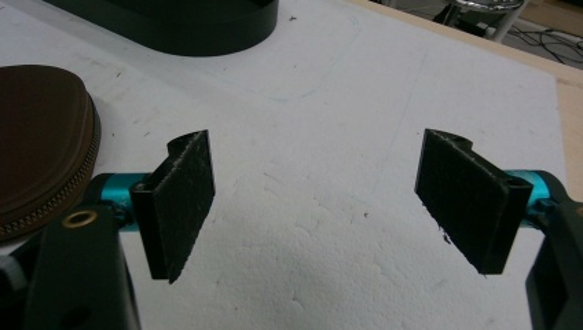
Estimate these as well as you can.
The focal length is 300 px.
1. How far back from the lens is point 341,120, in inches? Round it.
9 in.
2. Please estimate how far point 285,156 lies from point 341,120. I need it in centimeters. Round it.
6 cm.
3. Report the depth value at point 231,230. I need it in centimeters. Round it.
16 cm.
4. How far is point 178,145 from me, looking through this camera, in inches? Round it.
4 in.
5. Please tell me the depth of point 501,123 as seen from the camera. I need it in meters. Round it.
0.24 m.
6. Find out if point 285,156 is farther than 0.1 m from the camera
Yes.
